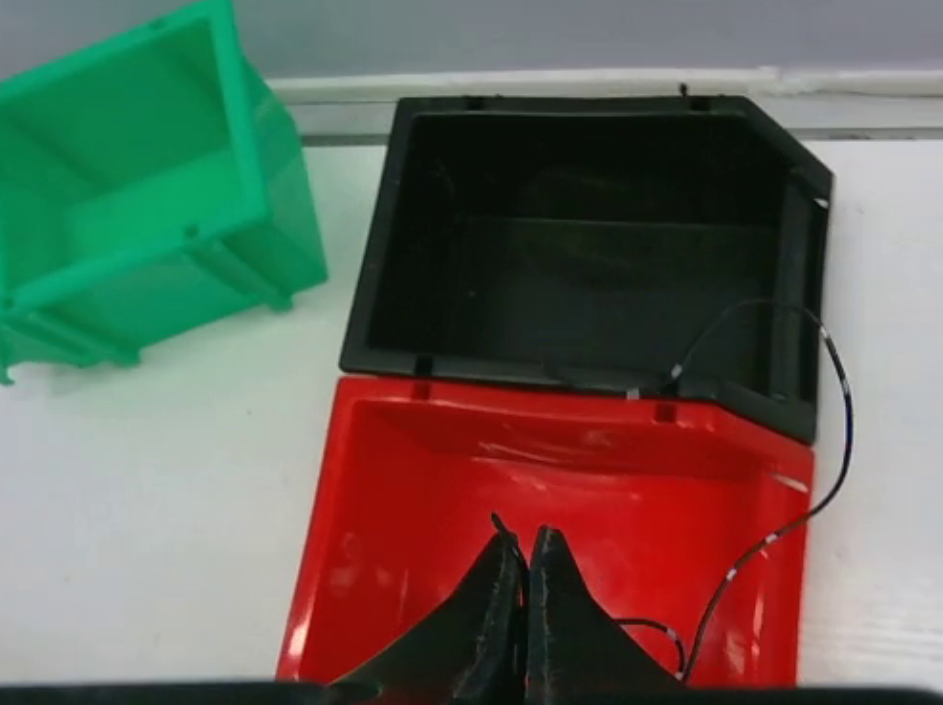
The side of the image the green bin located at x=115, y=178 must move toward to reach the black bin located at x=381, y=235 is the right.
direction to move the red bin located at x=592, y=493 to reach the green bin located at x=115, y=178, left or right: left
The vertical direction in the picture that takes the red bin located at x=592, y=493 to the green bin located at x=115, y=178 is up.
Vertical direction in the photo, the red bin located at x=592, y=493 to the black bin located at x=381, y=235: up.
